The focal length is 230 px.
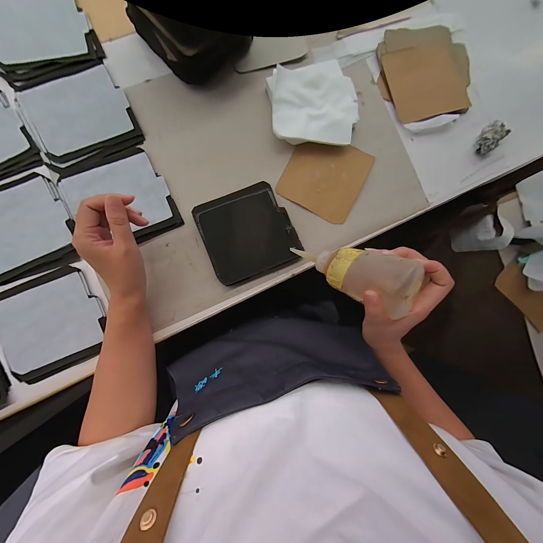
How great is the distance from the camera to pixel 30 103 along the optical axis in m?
0.34

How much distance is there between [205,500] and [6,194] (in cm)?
46.3

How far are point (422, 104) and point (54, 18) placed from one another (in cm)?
59.6

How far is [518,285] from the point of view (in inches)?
17.10

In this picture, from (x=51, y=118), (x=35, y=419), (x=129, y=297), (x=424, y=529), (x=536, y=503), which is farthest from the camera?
(x=35, y=419)

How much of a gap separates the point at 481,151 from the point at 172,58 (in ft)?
1.72

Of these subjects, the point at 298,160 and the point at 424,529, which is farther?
the point at 298,160

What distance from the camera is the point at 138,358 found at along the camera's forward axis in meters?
0.31

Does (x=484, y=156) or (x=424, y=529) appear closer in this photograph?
(x=424, y=529)

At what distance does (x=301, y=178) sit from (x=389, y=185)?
15.0cm

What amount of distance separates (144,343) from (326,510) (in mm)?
273

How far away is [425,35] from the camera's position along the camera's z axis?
40.2 cm

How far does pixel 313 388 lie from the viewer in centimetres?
23.2

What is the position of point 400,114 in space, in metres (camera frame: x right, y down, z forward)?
(0.222, -0.271, 0.401)

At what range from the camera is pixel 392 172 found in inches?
15.65

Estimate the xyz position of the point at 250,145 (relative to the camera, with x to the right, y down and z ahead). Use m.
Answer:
(-0.036, -0.212, 0.389)

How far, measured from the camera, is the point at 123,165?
1.160 feet

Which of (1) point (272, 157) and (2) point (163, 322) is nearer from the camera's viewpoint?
(2) point (163, 322)

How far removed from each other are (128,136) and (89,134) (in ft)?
0.18

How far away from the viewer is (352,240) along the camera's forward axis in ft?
1.28

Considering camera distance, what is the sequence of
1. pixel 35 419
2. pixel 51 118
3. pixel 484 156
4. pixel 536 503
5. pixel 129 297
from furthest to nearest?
pixel 35 419
pixel 484 156
pixel 51 118
pixel 129 297
pixel 536 503

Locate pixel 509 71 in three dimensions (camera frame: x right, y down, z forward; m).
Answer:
(0.656, -0.552, 0.641)

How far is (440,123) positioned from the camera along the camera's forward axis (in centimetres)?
40.3
